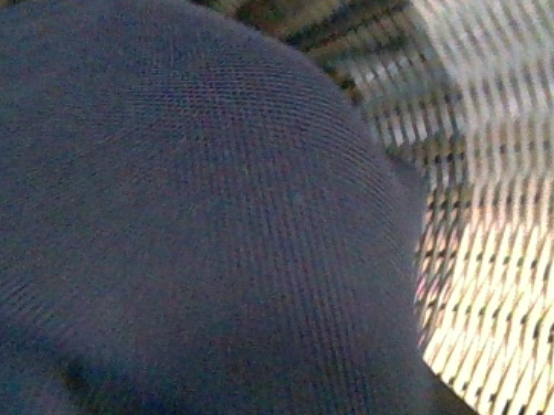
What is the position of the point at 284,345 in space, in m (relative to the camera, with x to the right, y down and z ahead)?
(0.001, 0.015, 0.065)

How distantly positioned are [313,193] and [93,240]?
25 mm

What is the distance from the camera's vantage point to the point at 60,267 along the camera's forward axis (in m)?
0.067

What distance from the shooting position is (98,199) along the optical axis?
69 mm

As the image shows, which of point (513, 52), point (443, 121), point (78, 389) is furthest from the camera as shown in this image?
point (443, 121)

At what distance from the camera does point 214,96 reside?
0.072 meters

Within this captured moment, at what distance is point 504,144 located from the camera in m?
0.325

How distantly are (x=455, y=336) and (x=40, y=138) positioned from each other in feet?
0.949

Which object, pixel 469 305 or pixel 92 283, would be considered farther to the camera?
pixel 469 305

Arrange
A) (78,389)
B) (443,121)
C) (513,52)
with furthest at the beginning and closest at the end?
1. (443,121)
2. (513,52)
3. (78,389)

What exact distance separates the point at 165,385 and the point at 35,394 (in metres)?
0.014

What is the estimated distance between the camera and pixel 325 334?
66 mm

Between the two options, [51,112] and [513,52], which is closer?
[51,112]

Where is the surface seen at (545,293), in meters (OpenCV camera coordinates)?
(0.128, 0.041, 0.296)

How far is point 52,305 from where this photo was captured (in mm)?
65

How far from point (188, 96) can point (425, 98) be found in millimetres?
301

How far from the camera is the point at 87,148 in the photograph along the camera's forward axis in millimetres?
71

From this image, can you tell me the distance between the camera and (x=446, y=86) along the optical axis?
343mm

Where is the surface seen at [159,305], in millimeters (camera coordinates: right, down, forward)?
(-13, 11, 66)

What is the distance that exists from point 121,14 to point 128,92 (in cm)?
1.3

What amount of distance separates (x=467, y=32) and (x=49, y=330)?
302 millimetres

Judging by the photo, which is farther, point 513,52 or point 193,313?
point 513,52

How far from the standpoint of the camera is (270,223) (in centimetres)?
6.7
